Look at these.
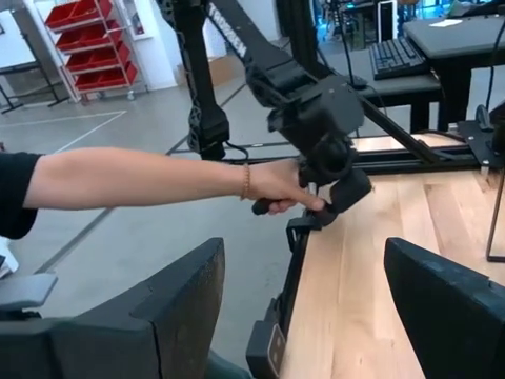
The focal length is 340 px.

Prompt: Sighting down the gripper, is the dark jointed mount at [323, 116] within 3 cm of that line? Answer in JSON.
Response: {"value": false}

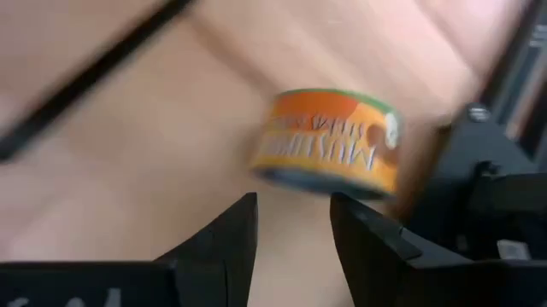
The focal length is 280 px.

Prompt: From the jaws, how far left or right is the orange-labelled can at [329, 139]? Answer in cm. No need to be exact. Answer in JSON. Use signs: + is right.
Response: {"right_cm": 1}

